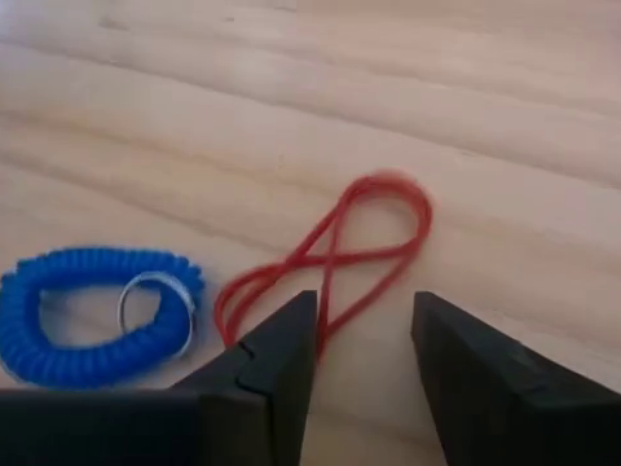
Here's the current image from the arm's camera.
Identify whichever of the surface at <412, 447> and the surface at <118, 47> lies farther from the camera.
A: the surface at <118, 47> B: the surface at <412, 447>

A: the surface at <118, 47>

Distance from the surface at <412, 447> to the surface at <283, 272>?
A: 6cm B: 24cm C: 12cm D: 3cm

A: 6cm

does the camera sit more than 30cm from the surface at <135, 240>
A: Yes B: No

B: No

